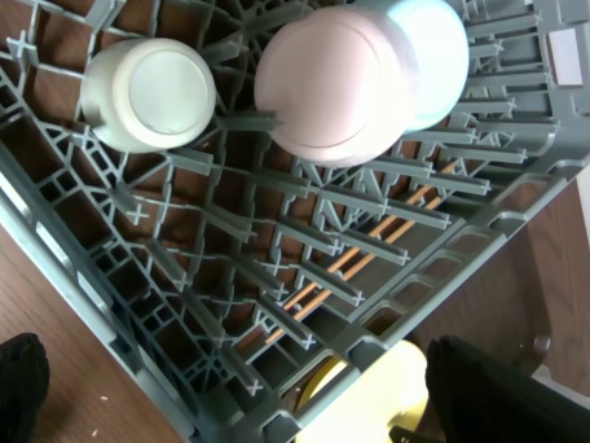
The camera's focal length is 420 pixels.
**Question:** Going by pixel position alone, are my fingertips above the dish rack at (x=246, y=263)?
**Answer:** No.

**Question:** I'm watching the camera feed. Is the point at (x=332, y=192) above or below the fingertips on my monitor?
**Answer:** Above.

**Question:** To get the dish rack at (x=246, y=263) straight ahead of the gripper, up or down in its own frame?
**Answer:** Down.

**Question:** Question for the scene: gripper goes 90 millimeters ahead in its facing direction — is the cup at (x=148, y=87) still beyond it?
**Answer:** Yes.

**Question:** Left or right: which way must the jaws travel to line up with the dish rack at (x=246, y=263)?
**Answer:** Right.

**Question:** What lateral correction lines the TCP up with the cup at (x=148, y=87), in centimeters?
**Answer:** Left by 4.5 centimeters.

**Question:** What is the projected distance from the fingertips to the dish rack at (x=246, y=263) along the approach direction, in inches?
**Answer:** About 9.3 inches.

